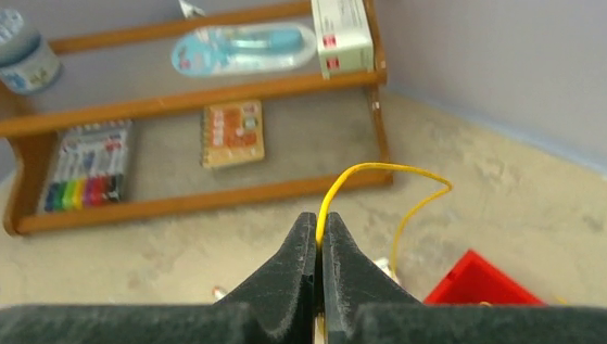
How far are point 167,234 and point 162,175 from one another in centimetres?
9.3

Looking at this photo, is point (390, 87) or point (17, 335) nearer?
point (17, 335)

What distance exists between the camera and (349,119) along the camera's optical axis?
657mm

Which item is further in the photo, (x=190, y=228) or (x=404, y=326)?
(x=190, y=228)

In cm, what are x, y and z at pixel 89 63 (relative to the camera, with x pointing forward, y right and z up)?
(57.2, -25.5, 13.0)

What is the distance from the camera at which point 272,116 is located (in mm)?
679

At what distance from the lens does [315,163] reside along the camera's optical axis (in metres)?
0.624

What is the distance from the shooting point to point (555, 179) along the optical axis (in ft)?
1.833

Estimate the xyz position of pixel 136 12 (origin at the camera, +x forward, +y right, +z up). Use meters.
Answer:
(0.780, -0.272, 0.261)

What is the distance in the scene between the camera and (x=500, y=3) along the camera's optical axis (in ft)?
1.572

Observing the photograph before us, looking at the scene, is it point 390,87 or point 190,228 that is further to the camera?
point 390,87

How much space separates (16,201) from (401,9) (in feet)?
1.779

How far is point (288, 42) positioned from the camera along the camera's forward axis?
0.512 meters

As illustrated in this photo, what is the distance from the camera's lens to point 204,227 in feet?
1.959

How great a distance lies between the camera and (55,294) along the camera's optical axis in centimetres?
57.7

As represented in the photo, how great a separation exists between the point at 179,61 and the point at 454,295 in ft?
1.266

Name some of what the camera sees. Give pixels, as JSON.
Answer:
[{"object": "thin yellow cable", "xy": [375, 165]}]

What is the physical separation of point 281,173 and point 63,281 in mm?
299
